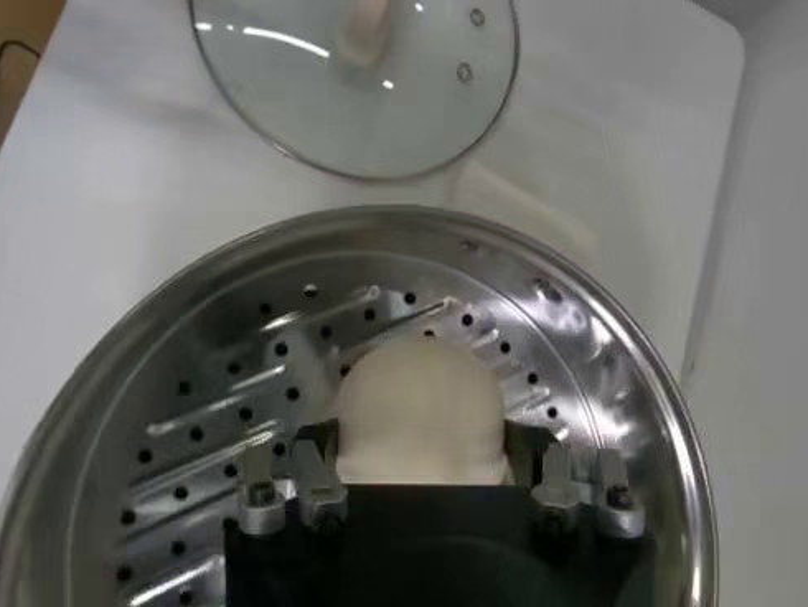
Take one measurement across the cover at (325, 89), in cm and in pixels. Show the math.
Physical size ≈ 25.5 cm
Edge pixels: (220, 89), (510, 89)
Apparent size = 510 - 220 = 290 px
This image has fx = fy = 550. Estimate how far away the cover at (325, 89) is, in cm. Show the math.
Distance = focal length * physical size / apparent size = 550 * 25.5 / 290 = 48.4 cm
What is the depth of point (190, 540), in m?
0.259
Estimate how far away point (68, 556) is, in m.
0.229
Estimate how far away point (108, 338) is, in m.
0.198
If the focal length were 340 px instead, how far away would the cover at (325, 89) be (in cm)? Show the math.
Distance = focal length * physical size / apparent size = 340 * 25.5 / 290 = 29.9 cm
